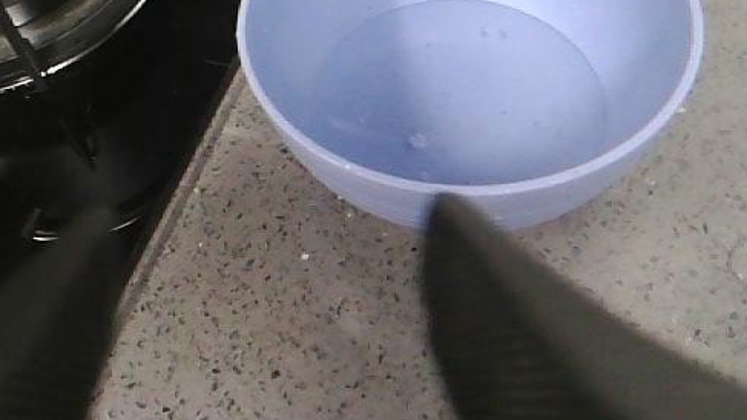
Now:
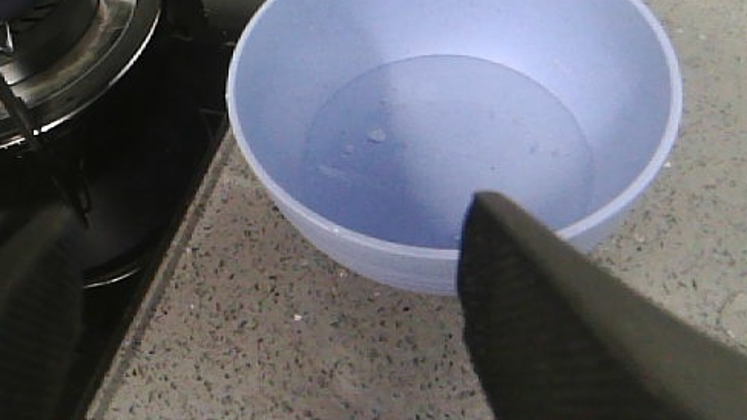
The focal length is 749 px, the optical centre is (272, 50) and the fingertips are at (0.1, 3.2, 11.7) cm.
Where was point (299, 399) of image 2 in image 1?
[306, 335]
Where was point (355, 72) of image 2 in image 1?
[367, 15]
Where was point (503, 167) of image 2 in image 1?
[515, 111]
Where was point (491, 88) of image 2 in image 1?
[505, 32]
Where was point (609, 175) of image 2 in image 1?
[622, 118]
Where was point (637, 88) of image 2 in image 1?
[656, 32]
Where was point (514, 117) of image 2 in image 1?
[528, 61]
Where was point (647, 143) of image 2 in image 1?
[663, 88]
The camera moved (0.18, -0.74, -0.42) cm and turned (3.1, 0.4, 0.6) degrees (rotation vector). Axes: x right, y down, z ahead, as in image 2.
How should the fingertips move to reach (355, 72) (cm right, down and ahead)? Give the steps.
In image 1: (367, 15)
Lens distortion: small
Without the rotation = (367, 15) rotated by (-3.1, -0.4, -0.6) degrees = (361, 55)
Shift in y = 55 - 72 = -17 px
Pixels from centre = 55 - 50 = 5 px
Depth = (focal length * move down - pixels from centre * move ahead) / shift = (749 * (-0.74) - 5 * (-0.42)) / (-17) = (-554.26 - (-2.1)) / (-17) = -552.16 / (-17) = 32.5 cm
Right of the camera = (x - centre x) * depth / focal length = (355 - 272) * 32.5 / 749 = 3.6 cm
Down from the camera = (y - centre y) * depth / focal length = (72 - 50) * 32.5 / 749 = 1.0 cm
From the fingertips = (right, down, depth) - fingertips = (3.6, 1.0, 32.5) - (0.1, 3.2, 11.7) = (3.5, -2.2, 20.8) cm
Between the fingers? no
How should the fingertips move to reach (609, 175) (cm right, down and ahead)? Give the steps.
In image 1: (622, 118)
Lens distortion: small
Without the rotation = (622, 118) rotated by (-3.1, -0.4, -0.6) degrees = (619, 155)
Shift in y = 155 - 175 = -20 px
Pixels from centre = 155 - 50 = 105 px
Depth = (focal length * move down - pixels from centre * move ahead) / shift = (749 * (-0.74) - 105 * (-0.42)) / (-20) = (-554.26 - (-44.1)) / (-20) = -510.16 / (-20) = 25.5 cm
Right of the camera = (x - centre x) * depth / focal length = (609 - 272) * 25.5 / 749 = 11.5 cm
Down from the camera = (y - centre y) * depth / focal length = (175 - 50) * 25.5 / 749 = 4.3 cm
From the fingertips = (right, down, depth) - fingertips = (11.5, 4.3, 25.5) - (0.1, 3.2, 11.7) = (11.4, 1.1, 13.8) cm
Between the fingers? no
